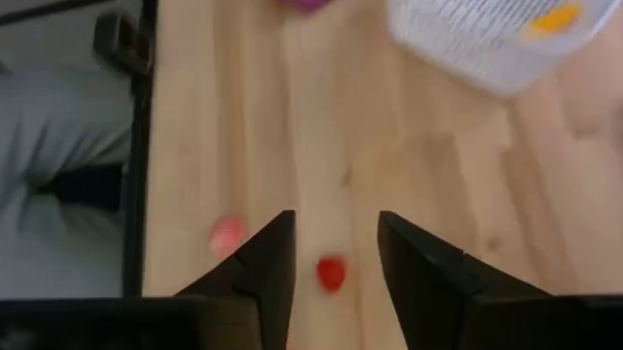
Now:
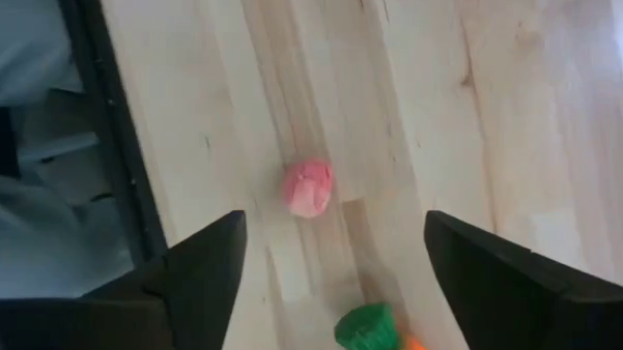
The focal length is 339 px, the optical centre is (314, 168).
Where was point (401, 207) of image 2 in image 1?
hidden
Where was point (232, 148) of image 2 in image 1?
[198, 206]
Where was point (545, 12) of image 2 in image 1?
[406, 142]
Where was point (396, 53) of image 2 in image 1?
[304, 159]
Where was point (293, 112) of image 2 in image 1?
[236, 189]
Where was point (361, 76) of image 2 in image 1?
[280, 171]
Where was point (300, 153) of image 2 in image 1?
[235, 215]
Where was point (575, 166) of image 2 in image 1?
hidden
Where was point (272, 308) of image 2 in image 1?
hidden
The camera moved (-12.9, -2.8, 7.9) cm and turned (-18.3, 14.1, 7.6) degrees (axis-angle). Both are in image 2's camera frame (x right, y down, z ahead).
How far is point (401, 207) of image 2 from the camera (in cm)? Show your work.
Same point in image 1: hidden, so can't triangulate
Depth by eye ~ 19.1 cm
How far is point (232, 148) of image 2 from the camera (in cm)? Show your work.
Same point in image 1: (198, 206)
Lens distortion: small
Corrected for the turn = (198, 206) rotated by (18.3, -14.1, -7.6) degrees = (92, 118)
Shift in x = 92 - 232 = -140 px
Pixels from centre = 92 - 314 = -222 px
Depth = (focal length * move right - pixels from centre * move ahead) / shift = (339 * (-12.9) - (-222) * 7.9) / (-140) = (-4373.1 - (-1753.8)) / (-140) = -2619.3 / (-140) = 18.7 cm
